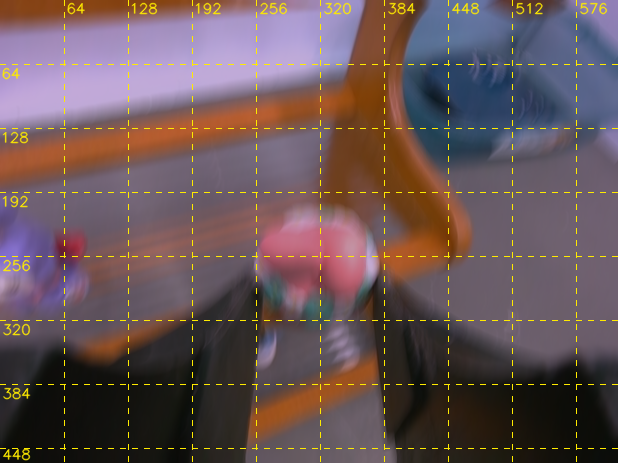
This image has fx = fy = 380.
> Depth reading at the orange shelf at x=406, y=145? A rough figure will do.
9 inches
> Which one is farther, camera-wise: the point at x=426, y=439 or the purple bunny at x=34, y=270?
the purple bunny at x=34, y=270
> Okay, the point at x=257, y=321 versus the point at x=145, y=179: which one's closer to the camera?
the point at x=257, y=321
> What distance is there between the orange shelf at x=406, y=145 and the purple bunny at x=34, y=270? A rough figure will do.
8 inches
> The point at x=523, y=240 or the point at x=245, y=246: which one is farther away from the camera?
the point at x=523, y=240
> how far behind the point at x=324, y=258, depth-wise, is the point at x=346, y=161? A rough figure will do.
5 inches
